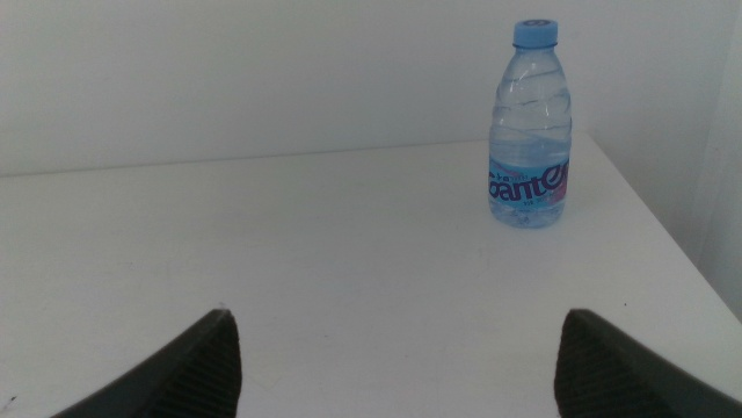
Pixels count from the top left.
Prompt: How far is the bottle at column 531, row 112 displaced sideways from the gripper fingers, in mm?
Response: Probably 115 mm right.

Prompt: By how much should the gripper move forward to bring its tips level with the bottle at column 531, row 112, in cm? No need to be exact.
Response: 30 cm or so.

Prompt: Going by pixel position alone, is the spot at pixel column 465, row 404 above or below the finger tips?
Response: In the picture, the spot at pixel column 465, row 404 is below the finger tips.

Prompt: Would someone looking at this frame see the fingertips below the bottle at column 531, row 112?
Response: Yes.

